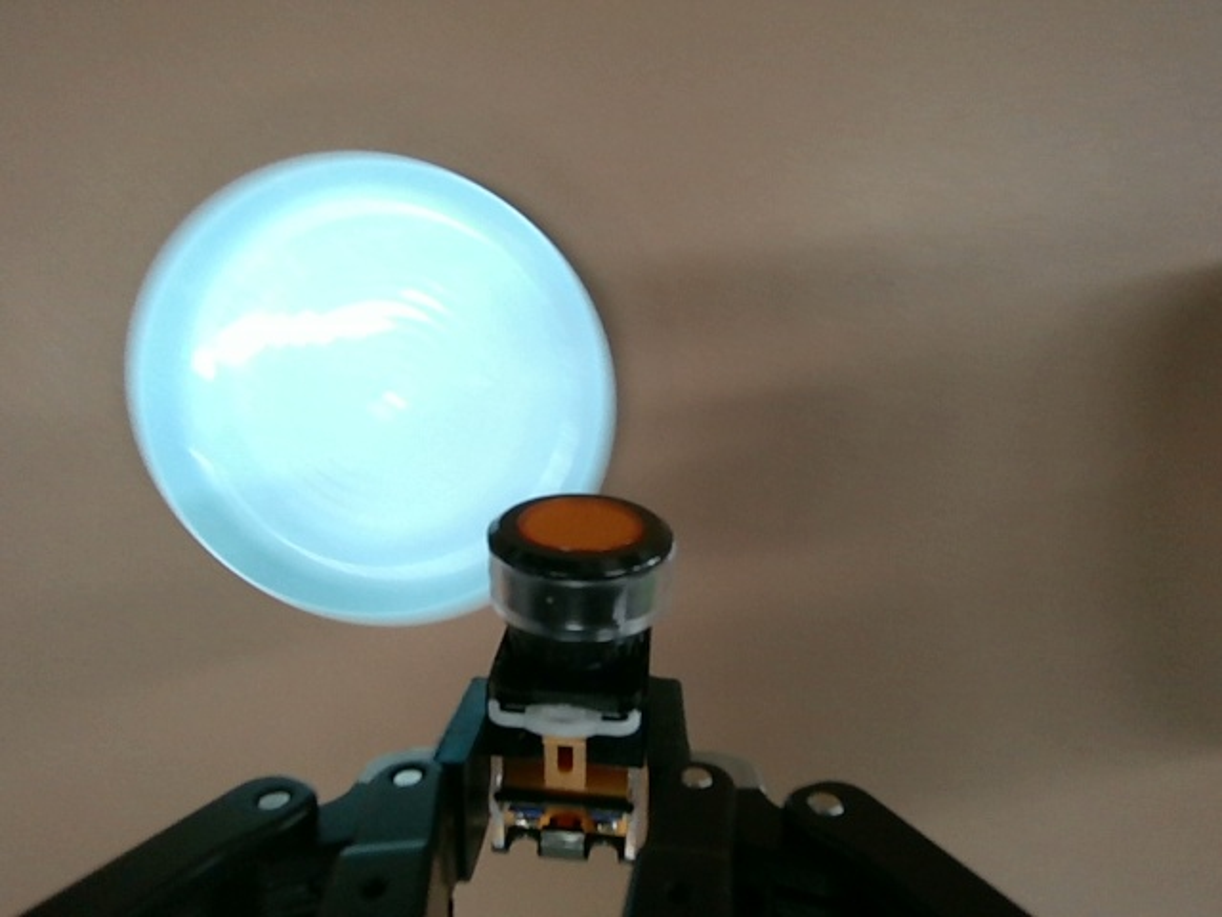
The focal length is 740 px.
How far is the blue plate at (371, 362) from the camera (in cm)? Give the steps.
Real size: about 18.4 cm
Edges: (202, 543), (526, 218)
Apparent size = sqrt((526 - 202)^2 + (543 - 218)^2) = 459 px
Distance from the camera = focal length * real size / apparent size = 740 * 18.4 / 459 = 29.7 cm
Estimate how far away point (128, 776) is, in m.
0.335
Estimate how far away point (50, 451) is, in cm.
30.3
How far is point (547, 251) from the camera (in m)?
0.293
